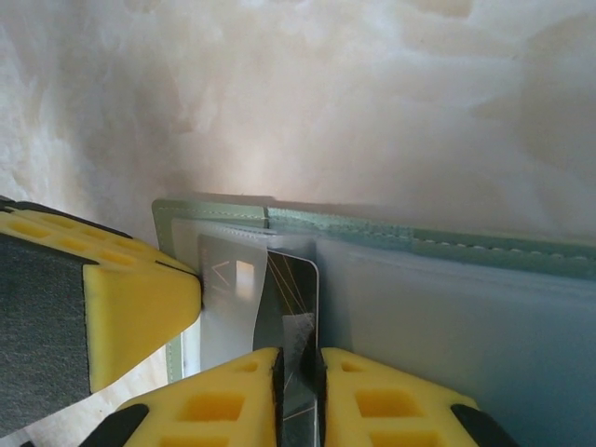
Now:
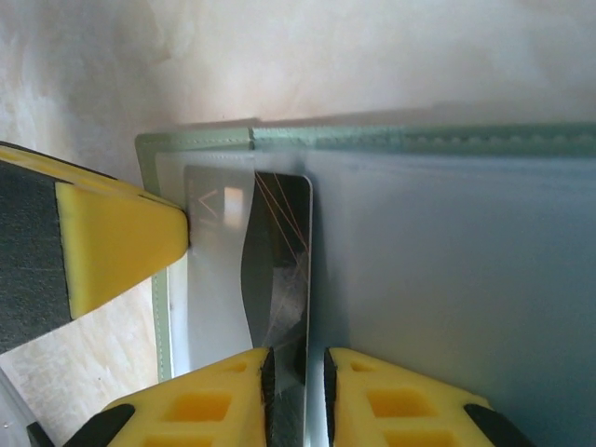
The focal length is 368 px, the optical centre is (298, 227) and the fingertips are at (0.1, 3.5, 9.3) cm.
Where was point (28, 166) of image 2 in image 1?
[56, 244]
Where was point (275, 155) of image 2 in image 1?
[287, 237]
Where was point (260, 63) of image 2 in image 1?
[280, 155]
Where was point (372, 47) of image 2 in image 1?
[388, 160]
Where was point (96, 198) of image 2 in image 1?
[119, 276]
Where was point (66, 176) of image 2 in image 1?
[91, 250]
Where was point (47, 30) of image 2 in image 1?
[68, 78]
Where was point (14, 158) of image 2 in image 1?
[41, 234]
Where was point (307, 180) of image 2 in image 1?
[315, 267]
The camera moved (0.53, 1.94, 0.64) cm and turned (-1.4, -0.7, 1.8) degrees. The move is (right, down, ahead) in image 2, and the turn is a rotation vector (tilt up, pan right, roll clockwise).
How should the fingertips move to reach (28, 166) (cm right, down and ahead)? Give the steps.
In image 1: (56, 244)
Lens distortion: small
Without the rotation = (56, 244) rotated by (1.4, 0.7, -1.8) degrees = (63, 242)
Parallax in y = 242 - 166 = 76 px
Pixels from centre = 242 - 227 = 15 px
Depth = (focal length * move down - pixels from centre * move ahead) / parallax = (368 * 1.94 - 15 * 0.64) / 76 = (713.92 - 9.6) / 76 = 704.32 / 76 = 9.3 cm
Right of the camera = (x - centre x) * depth / focal length = (28 - 298) * 9.3 / 368 = -6.8 cm
Down from the camera = (y - centre y) * depth / focal length = (166 - 227) * 9.3 / 368 = -1.5 cm
Offset = (right, down, depth) - fingertips = (-6.8, -1.5, 9.3) - (0.1, 3.5, 9.3) = (-6.9, -5.0, 0.0) cm
If I closed now, would that point be between the fingertips? no
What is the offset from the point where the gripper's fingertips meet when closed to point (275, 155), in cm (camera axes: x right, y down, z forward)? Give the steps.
In image 1: (287, 237)
Lens distortion: small
Without the rotation = (287, 237) rotated by (1.4, 0.7, -1.8) degrees = (292, 228)
Parallax in y = 228 - 155 = 73 px
Pixels from centre = 228 - 227 = 1 px
Depth = (focal length * move down - pixels from centre * move ahead) / parallax = (368 * 1.94 - 1 * 0.64) / 73 = (713.92 - 0.64) / 73 = 713.28 / 73 = 9.8 cm
Right of the camera = (x - centre x) * depth / focal length = (275 - 298) * 9.8 / 368 = -0.6 cm
Down from the camera = (y - centre y) * depth / focal length = (155 - 227) * 9.8 / 368 = -1.9 cm
Offset = (right, down, depth) - fingertips = (-0.6, -1.9, 9.8) - (0.1, 3.5, 9.3) = (-0.7, -5.4, 0.5) cm
If I closed now, would that point be between the fingertips? no
